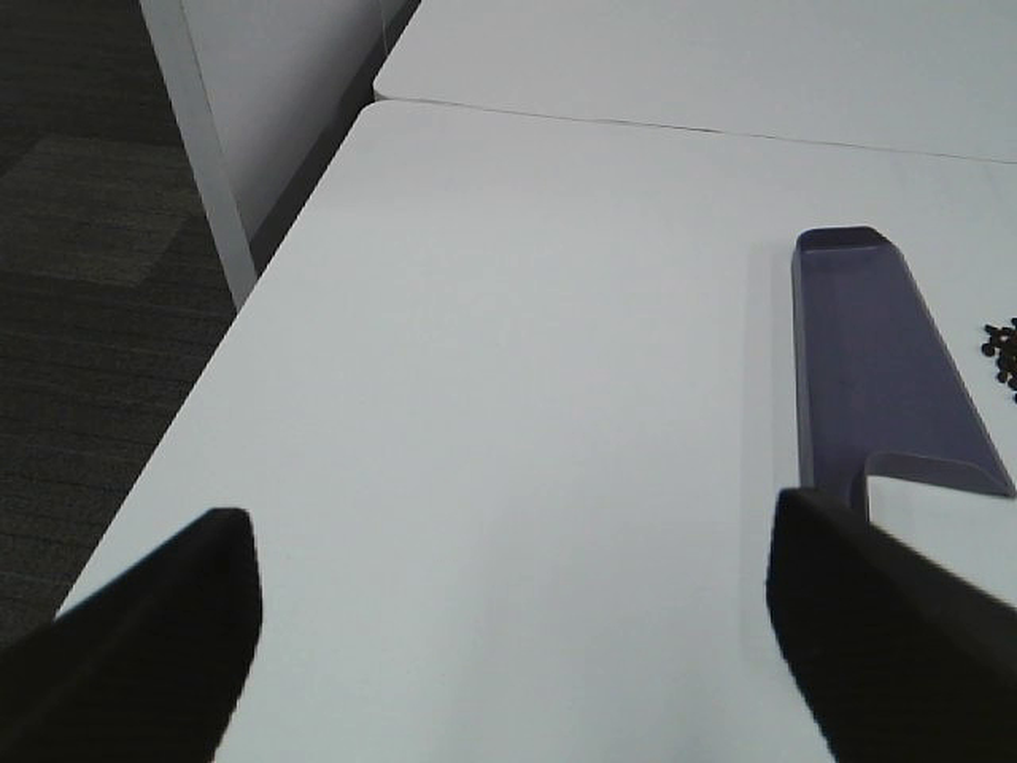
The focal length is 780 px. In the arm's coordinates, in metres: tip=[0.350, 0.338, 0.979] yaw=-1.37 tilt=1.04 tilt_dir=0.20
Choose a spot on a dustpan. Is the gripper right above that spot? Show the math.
Dustpan: pixel (881, 366)
Going straight down, the gripper lands: below the image
Error right in the image ≈ 0.235 m
Error up in the image ≈ 0.240 m
Image right, in the arm's axes = (cos(yaw), sin(yaw)) = (cos(-1.37), sin(-1.37)) = (0.199, -0.980)
Image up, in the arm's axes = (-sin(yaw), cos(yaw)) = (0.980, 0.199)
Move = error right × image right + error up × image up = 0.235 × (0.199, -0.980) + 0.240 × (0.980, 0.199) = (0.282, -0.183) m
Goal = tip + move = (0.350, 0.338) + (0.282, -0.183) = (0.632, 0.155) m
Length of the move = √(0.282² + (-0.183)²) = 0.336 m
Lined up (within 0.02 m)? 0.336 ≥ 0.02, so no
